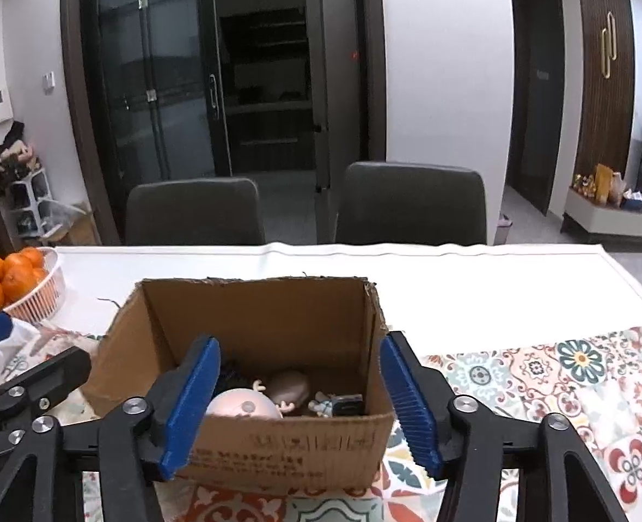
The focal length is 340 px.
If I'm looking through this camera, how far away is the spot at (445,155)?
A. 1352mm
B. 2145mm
A
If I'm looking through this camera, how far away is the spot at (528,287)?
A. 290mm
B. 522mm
B
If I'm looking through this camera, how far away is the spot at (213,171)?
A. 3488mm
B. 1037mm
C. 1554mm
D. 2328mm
C
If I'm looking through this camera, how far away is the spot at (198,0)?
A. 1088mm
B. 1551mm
A
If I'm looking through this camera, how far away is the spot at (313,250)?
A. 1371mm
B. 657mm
B
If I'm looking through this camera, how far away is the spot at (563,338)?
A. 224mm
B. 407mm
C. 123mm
B
